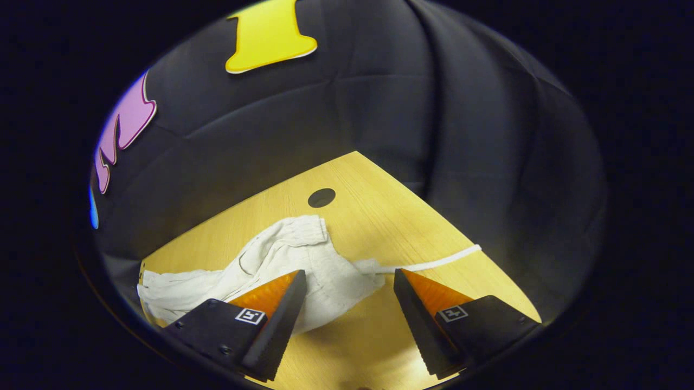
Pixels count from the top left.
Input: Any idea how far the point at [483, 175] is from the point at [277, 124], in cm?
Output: Roughly 47.9 centimetres
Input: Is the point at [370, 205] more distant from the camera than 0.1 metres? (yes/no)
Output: Yes
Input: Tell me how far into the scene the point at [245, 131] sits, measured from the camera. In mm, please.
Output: Roughly 251 millimetres
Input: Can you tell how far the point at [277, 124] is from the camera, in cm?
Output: Roughly 27.5 centimetres
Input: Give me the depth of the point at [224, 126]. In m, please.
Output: Roughly 0.220 metres
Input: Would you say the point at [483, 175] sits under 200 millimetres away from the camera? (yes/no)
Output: No
